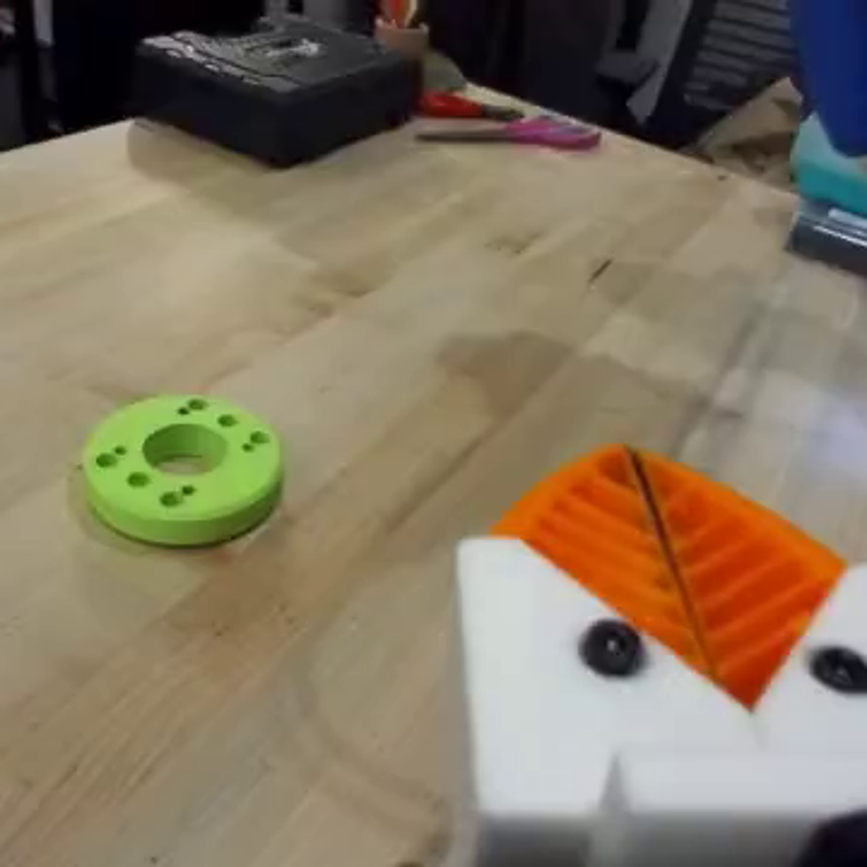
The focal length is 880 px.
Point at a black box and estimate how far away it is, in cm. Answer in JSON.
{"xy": [282, 92], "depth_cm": 69.3}
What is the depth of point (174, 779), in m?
0.29
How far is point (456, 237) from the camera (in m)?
0.68
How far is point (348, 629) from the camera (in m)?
0.36
